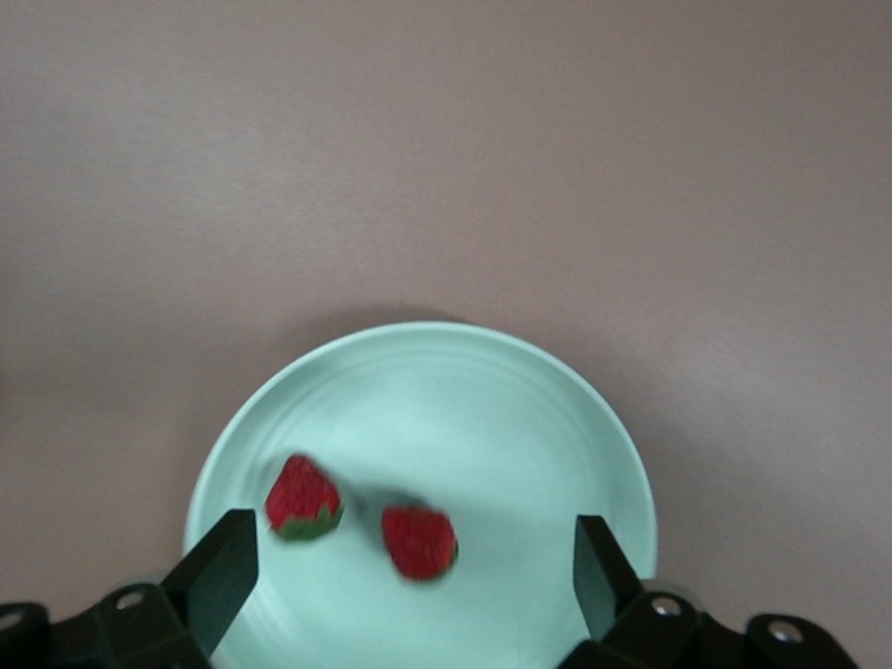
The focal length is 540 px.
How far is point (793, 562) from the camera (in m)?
0.273
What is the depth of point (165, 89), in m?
0.226
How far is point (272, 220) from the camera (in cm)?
23.6
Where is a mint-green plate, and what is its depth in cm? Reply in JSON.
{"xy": [456, 417], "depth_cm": 24.6}
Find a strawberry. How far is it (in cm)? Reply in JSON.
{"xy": [304, 509], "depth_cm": 22.0}
